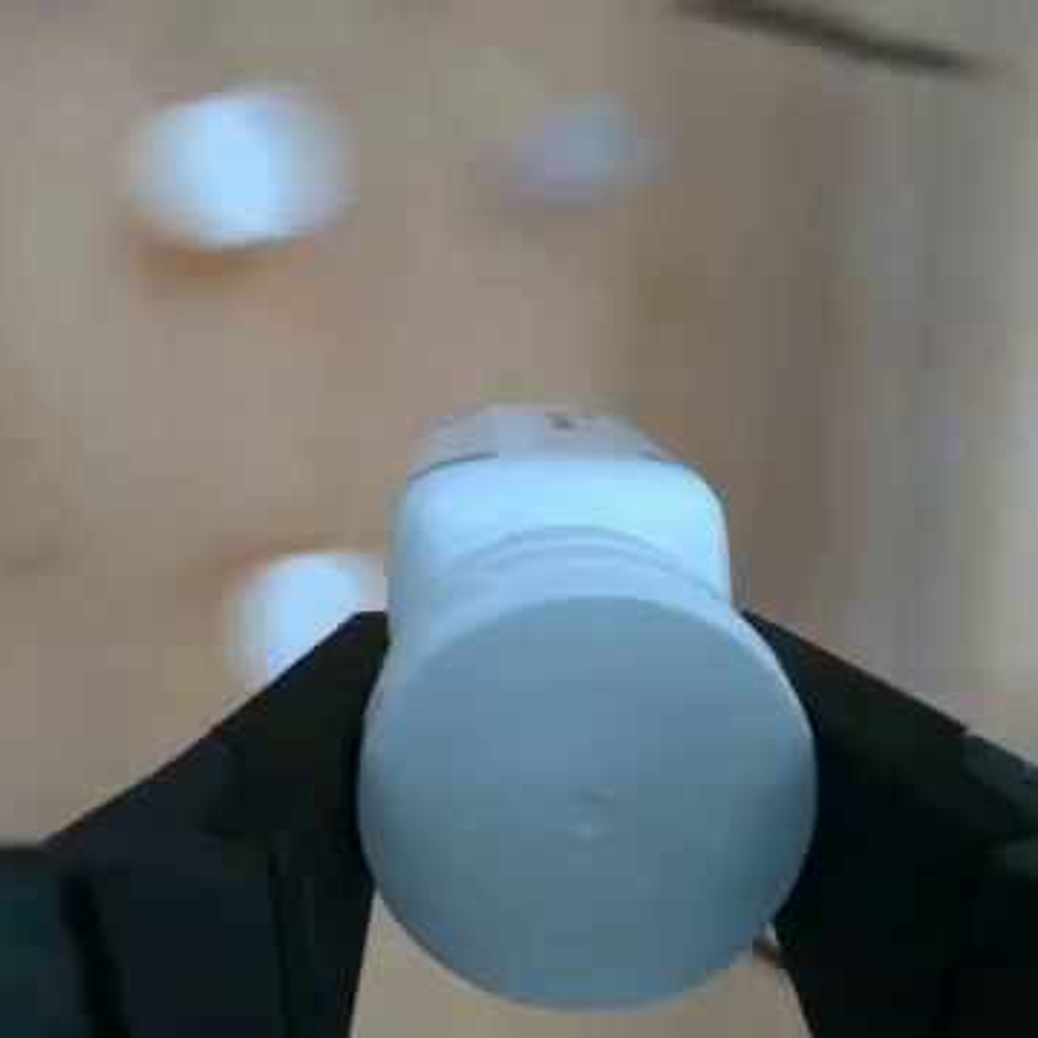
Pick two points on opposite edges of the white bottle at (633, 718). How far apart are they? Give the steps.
True size ≈ 3.7 cm
Edge pixels: (375, 685), (812, 742)
Size in the image = √((812 - 375)² + (742 - 685)²) = 441 px
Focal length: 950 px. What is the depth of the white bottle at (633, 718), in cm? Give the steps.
Distance from the camera = focal length · true size / size in the image = 950 · 3.7 / 441 = 8.0 cm
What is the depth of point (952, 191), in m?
0.502
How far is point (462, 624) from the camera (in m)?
0.076
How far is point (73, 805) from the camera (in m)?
0.335
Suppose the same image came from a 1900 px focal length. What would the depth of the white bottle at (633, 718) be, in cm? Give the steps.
Distance from the camera = focal length · true size / size in the image = 1900 · 3.7 / 441 = 15.9 cm
